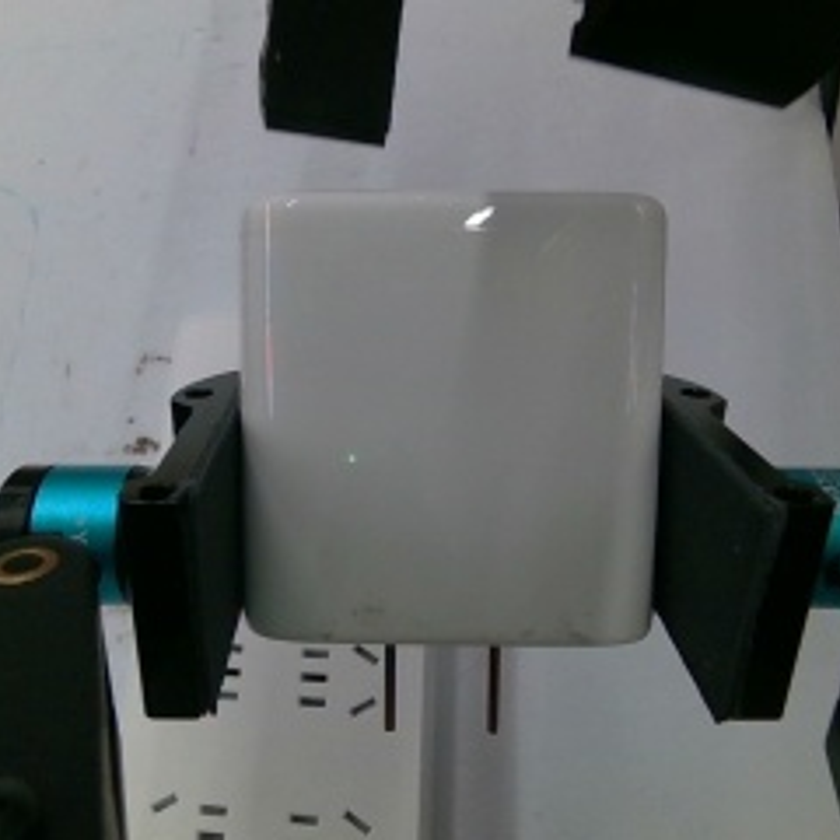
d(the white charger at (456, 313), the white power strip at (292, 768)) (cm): 16.0
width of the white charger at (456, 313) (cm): 4.8
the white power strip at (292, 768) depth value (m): 0.202
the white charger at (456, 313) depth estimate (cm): 8.6
